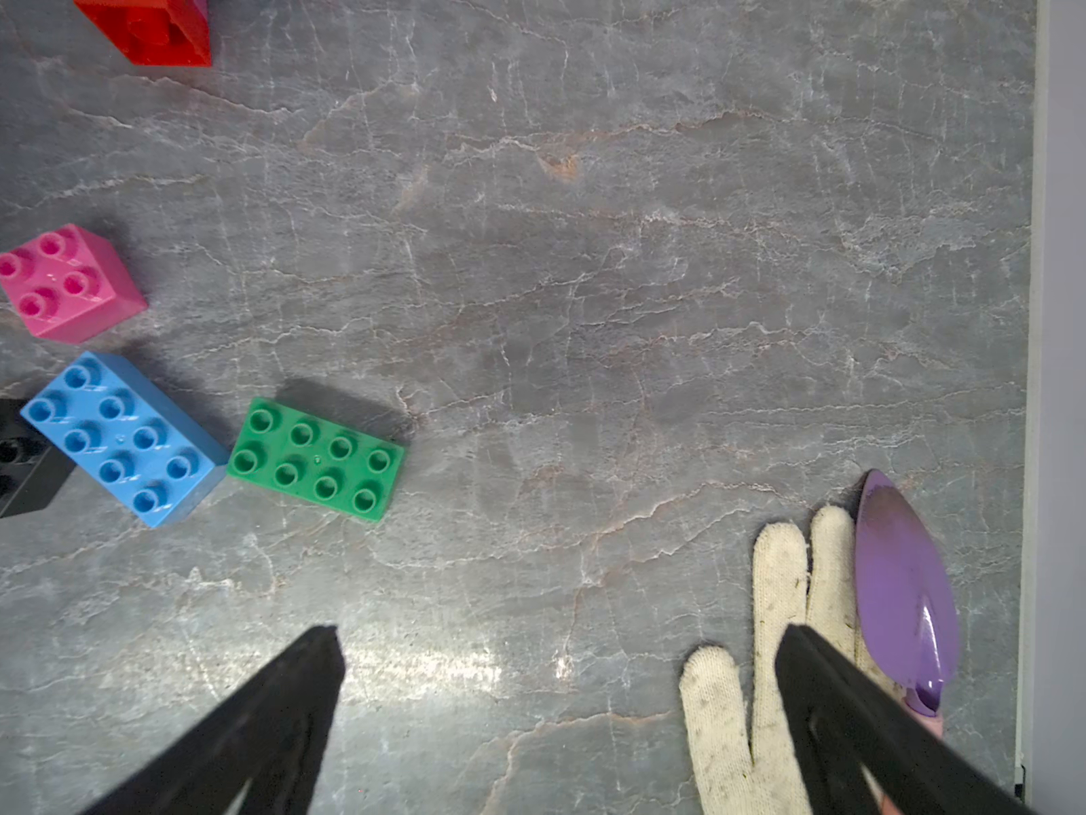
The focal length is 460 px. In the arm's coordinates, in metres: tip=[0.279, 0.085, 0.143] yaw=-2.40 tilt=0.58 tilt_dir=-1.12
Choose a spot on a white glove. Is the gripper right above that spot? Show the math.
White glove: at (749, 779)
Spot straight below the gripper: (508, 532)
Offset right in the image ≈ 0.125 m
Offset up in the image ≈ -0.120 m
Image right, in the arm's axes = (cos(yaw), sin(yaw)) = (cos(-2.40), sin(-2.40)) = (-0.737, -0.675)
Image up, in the arm's axes = (-sin(yaw), cos(yaw)) = (0.675, -0.737)
Move = offset right × image right + offset up × image up = 0.125 × (-0.737, -0.675) + (-0.120) × (0.675, -0.737) = (-0.173, 0.004) m
Target = tip + move = (0.279, 0.085) + (-0.173, 0.004) = (0.106, 0.089) m
Length of the move = √((-0.173)² + 0.004²) = 0.173 m
Lined up (within 0.02 m)? 0.173 ≥ 0.02, so no
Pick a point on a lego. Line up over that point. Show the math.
Lego: at (101, 411)
Spot straight below the gripper: (508, 532)
Offset right in the image ≈ -0.159 m
Offset up in the image ≈ 0.051 m
Image right, in the arm's axes = (cos(yaw), sin(yaw)) = (cos(-2.40), sin(-2.40)) = (-0.737, -0.675)
Image up, in the arm's axes = (-sin(yaw), cos(yaw)) = (0.675, -0.737)
Move = offset right × image right + offset up × image up = -0.159 × (-0.737, -0.675) + 0.051 × (0.675, -0.737) = (0.152, 0.070) m
Target = tip + move = (0.279, 0.085) + (0.152, 0.070) = (0.431, 0.155) m
Length of the move = √(0.152² + 0.070²) = 0.167 m
Already lined up (within 0.02 m)? 0.167 ≥ 0.02, so no
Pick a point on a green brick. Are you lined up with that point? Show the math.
Green brick: at (296, 454)
Spot straight below the gripper: (508, 532)
Offset right in the image ≈ -0.090 m
Offset up in the image ≈ 0.036 m
Image right, in the arm's axes = (cos(yaw), sin(yaw)) = (cos(-2.40), sin(-2.40)) = (-0.737, -0.675)
Image up, in the arm's axes = (-sin(yaw), cos(yaw)) = (0.675, -0.737)
Move = offset right × image right + offset up × image up = -0.090 × (-0.737, -0.675) + 0.036 × (0.675, -0.737) = (0.091, 0.034) m
Target = tip + move = (0.279, 0.085) + (0.091, 0.034) = (0.370, 0.119) m
Length of the move = √(0.091² + 0.034²) = 0.097 m
Lined up (within 0.02 m)? 0.097 ≥ 0.02, so no
